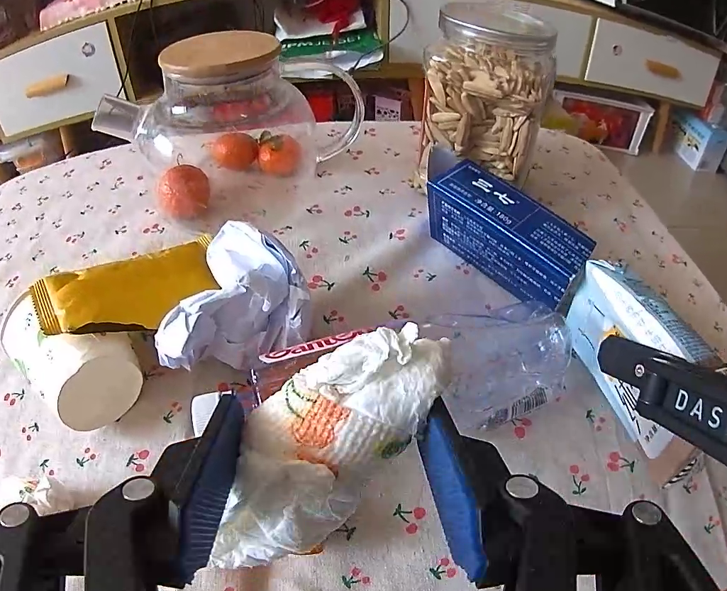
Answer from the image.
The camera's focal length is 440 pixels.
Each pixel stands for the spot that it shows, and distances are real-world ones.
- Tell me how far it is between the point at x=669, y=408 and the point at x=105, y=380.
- ~0.239 meters
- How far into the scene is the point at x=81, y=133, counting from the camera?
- ~0.835 meters
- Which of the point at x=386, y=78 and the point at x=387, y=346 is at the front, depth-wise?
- the point at x=387, y=346
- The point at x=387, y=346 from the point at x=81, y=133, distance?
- ~1.070 meters
